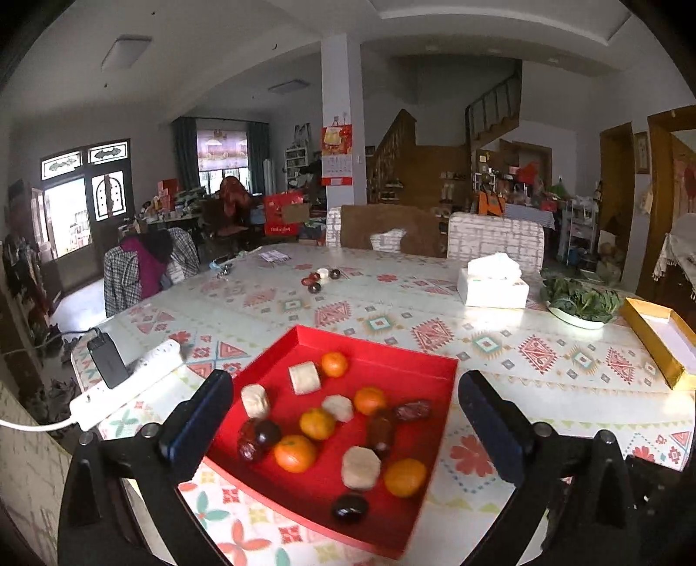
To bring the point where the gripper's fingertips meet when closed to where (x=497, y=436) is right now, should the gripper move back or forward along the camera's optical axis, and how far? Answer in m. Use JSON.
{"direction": "back", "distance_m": 0.062}

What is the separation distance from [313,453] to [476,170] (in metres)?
3.177

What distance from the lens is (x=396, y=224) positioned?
100.9 cm

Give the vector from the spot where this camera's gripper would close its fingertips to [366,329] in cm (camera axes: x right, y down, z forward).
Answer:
(3.2, 2.4, 30.5)

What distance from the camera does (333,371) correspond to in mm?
316

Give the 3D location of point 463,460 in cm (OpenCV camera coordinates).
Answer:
(11.3, 16.1, 20.4)

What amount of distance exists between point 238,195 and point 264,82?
106.40 inches

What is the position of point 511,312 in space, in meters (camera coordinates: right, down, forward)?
(0.328, 0.037, 0.459)

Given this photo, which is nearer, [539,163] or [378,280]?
[378,280]

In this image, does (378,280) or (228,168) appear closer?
(378,280)

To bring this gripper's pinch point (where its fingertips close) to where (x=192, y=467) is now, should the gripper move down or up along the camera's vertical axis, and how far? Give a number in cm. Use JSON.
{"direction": "down", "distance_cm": 2.1}

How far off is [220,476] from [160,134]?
587.0 cm

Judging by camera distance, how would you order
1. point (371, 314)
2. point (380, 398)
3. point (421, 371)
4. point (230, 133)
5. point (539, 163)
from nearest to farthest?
point (380, 398), point (421, 371), point (371, 314), point (539, 163), point (230, 133)

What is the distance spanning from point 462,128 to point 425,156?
107.7 cm

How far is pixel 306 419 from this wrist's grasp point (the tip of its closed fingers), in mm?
140

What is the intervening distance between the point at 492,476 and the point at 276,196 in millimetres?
2979

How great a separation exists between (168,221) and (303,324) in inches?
157.59

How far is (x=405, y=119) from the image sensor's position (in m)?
3.992

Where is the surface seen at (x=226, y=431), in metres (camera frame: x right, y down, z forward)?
(-0.130, 0.148, 0.240)

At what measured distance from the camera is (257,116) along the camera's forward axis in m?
5.470

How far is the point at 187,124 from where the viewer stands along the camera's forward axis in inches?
156.54

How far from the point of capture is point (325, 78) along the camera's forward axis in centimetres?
217.3

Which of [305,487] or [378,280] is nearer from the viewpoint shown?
[305,487]

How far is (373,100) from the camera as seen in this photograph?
164.64 inches

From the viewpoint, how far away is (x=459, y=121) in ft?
12.257

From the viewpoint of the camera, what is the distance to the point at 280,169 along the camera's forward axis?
6398 millimetres

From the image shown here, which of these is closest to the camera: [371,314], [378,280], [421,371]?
[421,371]
